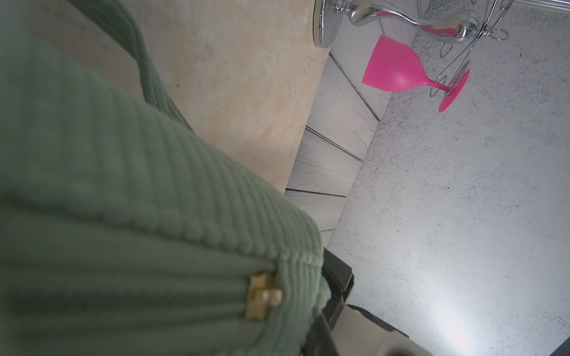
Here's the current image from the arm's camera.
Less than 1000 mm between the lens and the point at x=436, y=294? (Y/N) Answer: Y
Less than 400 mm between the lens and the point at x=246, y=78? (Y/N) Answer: Y
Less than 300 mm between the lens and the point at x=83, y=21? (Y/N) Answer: Y
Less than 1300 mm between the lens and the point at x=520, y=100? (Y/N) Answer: Y
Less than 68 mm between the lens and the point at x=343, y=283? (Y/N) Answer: N
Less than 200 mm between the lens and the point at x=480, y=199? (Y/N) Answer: N
